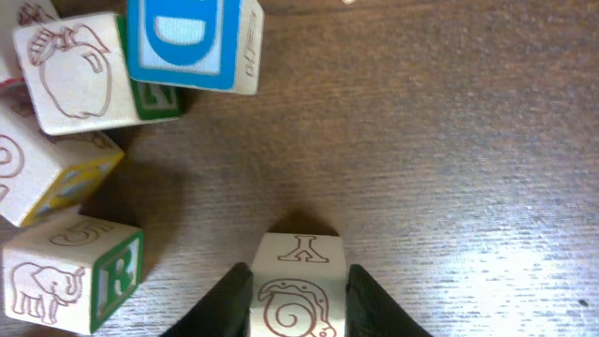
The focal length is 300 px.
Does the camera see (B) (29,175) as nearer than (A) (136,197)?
Yes

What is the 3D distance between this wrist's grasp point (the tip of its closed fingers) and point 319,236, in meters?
0.03

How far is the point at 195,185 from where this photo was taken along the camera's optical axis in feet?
0.40

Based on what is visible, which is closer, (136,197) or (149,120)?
(149,120)

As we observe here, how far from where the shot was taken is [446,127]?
0.11 m

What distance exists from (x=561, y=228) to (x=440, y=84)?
73 millimetres

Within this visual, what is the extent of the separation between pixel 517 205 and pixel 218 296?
11.2cm

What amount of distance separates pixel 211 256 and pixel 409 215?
0.272 ft

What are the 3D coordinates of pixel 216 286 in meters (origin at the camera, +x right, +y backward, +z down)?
(-0.020, -0.075, 0.030)

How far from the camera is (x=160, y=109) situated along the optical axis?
0.332 feet

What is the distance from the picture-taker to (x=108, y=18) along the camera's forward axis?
0.08 metres

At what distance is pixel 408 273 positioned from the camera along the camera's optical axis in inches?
4.85

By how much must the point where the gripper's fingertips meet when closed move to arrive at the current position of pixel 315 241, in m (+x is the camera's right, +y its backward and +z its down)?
(0.007, -0.018, -0.008)

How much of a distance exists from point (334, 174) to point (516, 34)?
7.9 centimetres

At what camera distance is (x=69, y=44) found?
8.4 cm

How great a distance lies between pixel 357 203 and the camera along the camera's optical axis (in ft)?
0.39

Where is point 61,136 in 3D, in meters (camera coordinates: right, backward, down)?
(-0.077, -0.099, -0.010)

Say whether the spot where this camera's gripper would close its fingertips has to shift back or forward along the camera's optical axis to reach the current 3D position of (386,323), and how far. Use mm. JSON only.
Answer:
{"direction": "back", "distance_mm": 35}

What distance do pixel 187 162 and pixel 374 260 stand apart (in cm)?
8.5

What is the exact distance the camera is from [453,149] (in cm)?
11.2

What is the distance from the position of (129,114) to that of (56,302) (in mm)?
71

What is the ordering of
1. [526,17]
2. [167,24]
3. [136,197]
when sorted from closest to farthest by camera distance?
[167,24] < [526,17] < [136,197]

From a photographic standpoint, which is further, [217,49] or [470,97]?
[470,97]

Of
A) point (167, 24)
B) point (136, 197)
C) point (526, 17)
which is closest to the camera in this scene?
point (167, 24)

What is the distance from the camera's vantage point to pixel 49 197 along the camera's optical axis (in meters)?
0.10

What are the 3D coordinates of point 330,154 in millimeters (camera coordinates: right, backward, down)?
(13, -116, -5)

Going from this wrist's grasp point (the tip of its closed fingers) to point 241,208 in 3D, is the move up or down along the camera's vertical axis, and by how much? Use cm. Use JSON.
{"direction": "up", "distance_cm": 1.8}
